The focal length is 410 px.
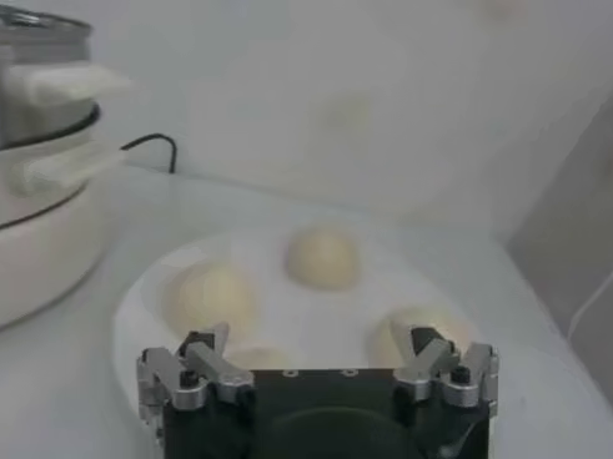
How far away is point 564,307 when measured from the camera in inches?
24.58

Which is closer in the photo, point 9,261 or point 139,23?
point 9,261

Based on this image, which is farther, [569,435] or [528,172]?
[528,172]

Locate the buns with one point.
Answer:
[323,258]

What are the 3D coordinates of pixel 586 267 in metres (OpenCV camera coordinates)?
(0.402, 0.055, 0.598)

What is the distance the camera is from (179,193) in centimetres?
58.1

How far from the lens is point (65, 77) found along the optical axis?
0.282 meters

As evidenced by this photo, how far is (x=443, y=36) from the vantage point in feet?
1.670

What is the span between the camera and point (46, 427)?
252mm

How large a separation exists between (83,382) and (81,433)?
41 millimetres

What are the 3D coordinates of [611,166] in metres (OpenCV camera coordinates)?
(0.396, -0.082, 0.541)

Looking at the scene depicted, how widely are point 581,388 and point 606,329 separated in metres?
0.315

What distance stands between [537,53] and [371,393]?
1.695ft

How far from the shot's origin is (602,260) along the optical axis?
0.590 meters

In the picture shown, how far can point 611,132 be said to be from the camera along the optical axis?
0.527m

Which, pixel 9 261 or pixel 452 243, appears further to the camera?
pixel 452 243

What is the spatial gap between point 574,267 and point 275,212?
0.441 meters

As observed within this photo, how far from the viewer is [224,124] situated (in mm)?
583
